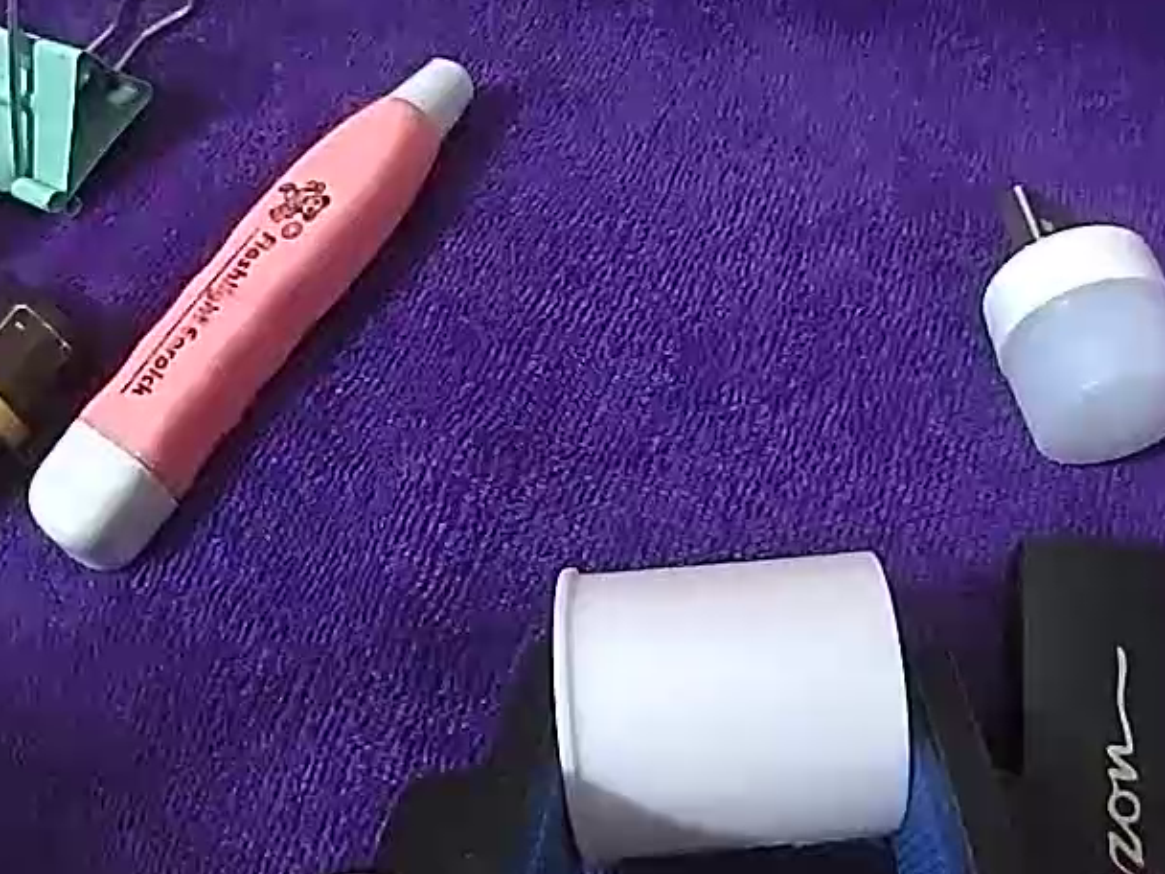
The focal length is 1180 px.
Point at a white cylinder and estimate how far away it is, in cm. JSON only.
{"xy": [730, 708], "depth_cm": 10.1}
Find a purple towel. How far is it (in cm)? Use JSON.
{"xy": [677, 301], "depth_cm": 15.6}
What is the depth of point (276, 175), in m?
0.169
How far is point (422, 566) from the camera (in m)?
0.136
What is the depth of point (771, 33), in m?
0.176
